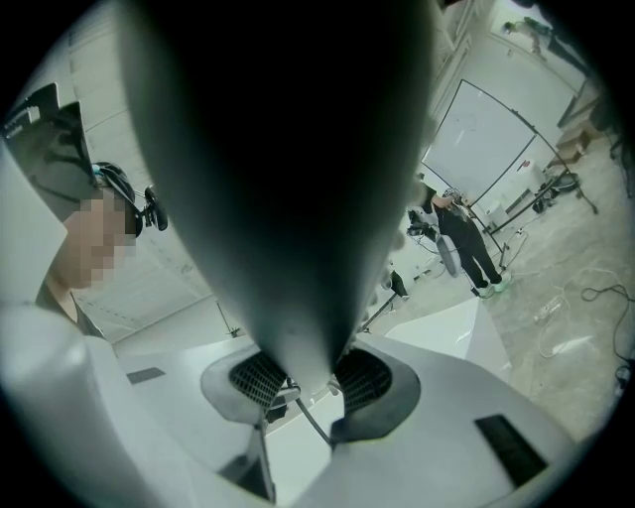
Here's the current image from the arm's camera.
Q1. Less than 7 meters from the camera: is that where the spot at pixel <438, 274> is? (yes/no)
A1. Yes

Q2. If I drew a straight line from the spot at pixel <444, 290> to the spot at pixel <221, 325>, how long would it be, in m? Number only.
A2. 4.40

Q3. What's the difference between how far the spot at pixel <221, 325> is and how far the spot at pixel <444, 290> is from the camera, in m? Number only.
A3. 0.65

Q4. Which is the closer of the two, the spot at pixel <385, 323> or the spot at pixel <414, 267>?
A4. spot at pixel <385, 323>

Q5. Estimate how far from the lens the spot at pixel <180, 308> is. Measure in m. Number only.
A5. 2.48

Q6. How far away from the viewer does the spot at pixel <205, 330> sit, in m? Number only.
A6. 2.56

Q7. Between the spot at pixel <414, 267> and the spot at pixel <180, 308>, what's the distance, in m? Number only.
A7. 5.86

